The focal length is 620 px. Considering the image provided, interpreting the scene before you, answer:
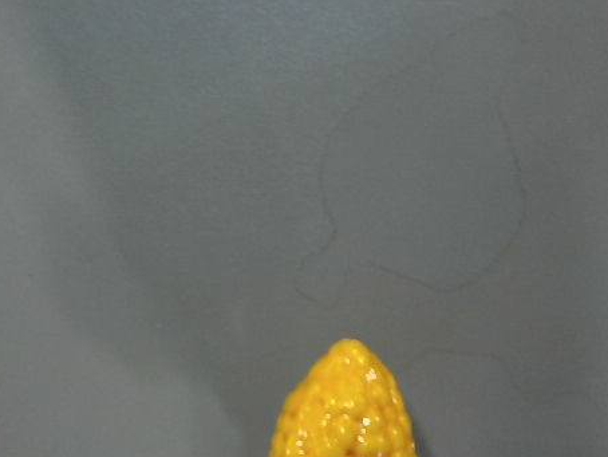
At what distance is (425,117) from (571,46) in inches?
1.85

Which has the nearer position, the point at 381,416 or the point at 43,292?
the point at 381,416

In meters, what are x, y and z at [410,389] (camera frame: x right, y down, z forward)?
(0.035, 0.053, 0.205)

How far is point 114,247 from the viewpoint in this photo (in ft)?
0.691

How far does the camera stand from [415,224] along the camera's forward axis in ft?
0.651

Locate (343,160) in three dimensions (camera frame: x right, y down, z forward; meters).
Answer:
(0.013, -0.022, 0.199)

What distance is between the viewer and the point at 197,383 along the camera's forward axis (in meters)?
0.213

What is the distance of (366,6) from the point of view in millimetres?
192

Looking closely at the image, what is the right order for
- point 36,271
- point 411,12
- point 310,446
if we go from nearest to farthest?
point 310,446 → point 411,12 → point 36,271

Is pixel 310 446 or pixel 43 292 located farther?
pixel 43 292

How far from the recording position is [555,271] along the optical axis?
195 millimetres

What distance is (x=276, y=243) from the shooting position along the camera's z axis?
0.204m

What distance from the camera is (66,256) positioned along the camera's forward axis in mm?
213

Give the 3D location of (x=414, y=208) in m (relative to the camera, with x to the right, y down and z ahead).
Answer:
(0.035, -0.006, 0.198)

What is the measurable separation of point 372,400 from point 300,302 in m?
0.054

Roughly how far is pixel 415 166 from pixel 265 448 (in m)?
0.108

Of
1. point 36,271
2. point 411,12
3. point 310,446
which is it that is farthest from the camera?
point 36,271

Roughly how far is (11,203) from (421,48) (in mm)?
147

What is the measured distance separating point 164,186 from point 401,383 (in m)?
0.103

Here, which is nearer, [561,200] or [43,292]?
[561,200]

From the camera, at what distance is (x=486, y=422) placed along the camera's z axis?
20.3 centimetres

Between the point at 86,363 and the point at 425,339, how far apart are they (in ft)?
0.388

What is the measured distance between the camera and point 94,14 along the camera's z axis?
202 millimetres
